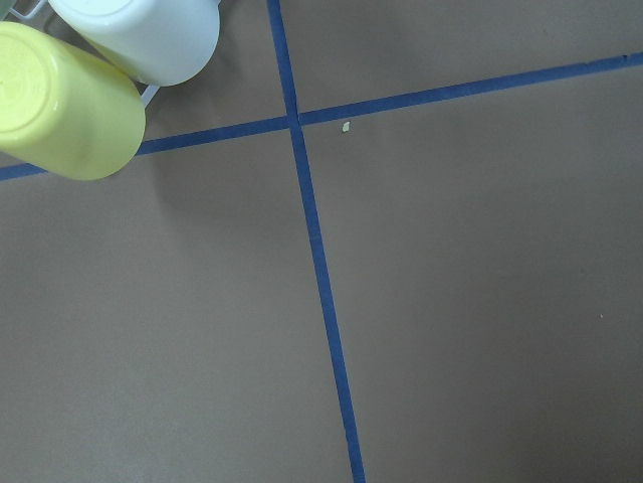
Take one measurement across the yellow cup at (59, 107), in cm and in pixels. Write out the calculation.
Real size ≈ 6.3 cm
Edges: (36, 164), (83, 51)
Size in the image = sqrt((83 - 36)^2 + (164 - 51)^2) = 122 px
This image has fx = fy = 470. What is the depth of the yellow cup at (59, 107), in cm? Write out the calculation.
Distance = focal length * real size / size in the image = 470 * 6.3 / 122 = 24.3 cm
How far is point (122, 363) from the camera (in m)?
0.381
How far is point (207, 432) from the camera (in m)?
0.386
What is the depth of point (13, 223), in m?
0.373
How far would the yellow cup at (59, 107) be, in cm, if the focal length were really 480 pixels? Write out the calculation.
Distance = focal length * real size / size in the image = 480 * 6.3 / 122 = 24.8 cm
